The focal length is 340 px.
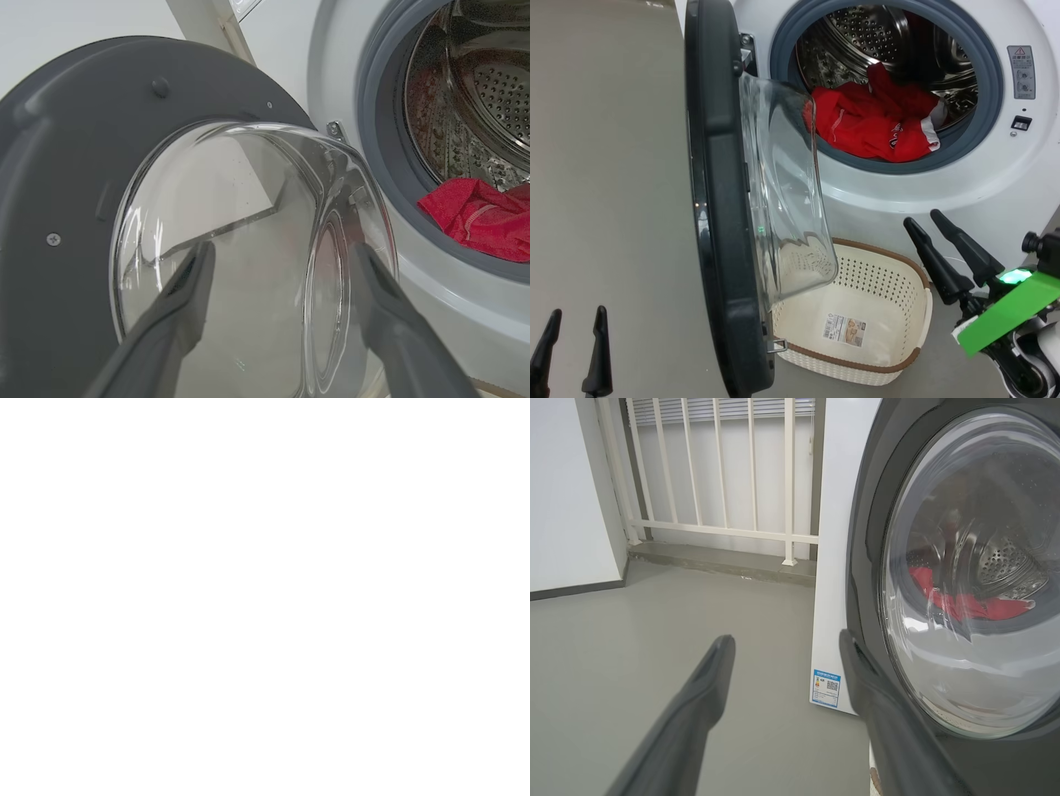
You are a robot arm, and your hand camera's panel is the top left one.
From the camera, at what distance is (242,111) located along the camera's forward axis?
31.1cm

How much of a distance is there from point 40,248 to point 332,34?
13.57 inches

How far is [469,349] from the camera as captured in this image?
0.463 meters

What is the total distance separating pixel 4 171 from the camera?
0.609 feet

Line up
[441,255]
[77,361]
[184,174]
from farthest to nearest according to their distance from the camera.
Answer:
[441,255] → [184,174] → [77,361]

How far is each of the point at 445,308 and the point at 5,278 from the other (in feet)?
1.601

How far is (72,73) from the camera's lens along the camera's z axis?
21.5 cm

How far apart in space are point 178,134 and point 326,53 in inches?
9.10

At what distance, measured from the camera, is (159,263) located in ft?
0.700

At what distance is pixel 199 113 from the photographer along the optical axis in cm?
27.5

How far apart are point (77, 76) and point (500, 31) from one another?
0.596 meters

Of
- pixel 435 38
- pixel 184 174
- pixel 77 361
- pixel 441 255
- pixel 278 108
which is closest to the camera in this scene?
pixel 77 361

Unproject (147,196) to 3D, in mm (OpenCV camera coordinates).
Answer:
(-77, -1, 222)

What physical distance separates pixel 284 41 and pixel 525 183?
44.0 centimetres

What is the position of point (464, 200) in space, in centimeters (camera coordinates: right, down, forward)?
(24.8, 0.3, 41.2)

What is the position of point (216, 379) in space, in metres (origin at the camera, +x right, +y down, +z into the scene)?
(-0.031, 0.118, 0.219)

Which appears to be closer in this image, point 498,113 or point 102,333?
point 102,333

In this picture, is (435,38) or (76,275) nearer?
(76,275)

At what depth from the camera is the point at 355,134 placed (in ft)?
1.419

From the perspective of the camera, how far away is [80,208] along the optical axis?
20.2 cm

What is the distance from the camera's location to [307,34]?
377mm

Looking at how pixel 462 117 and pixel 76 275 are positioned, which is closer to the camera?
pixel 76 275

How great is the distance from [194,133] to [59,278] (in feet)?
0.428
